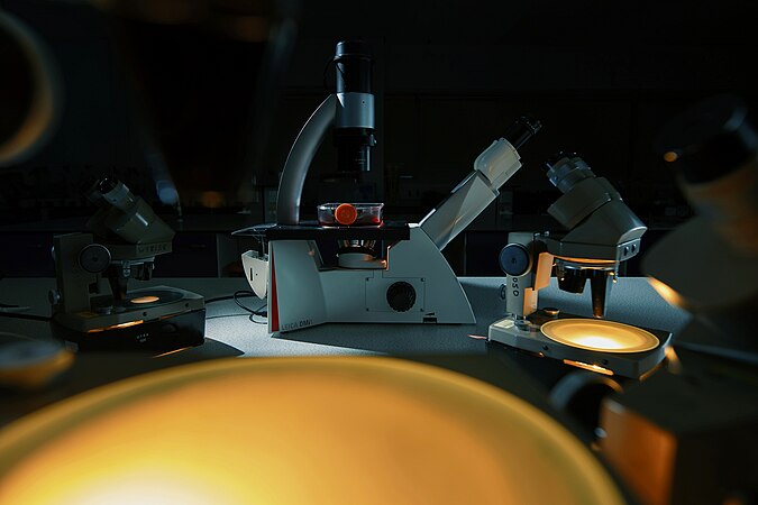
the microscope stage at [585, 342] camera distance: 90.4 cm.
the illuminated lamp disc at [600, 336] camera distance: 93.3 cm.
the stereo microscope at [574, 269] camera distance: 95.2 cm.
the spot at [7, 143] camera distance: 61.0 cm.
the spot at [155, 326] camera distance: 99.8 cm.
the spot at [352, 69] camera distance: 109.4 cm.
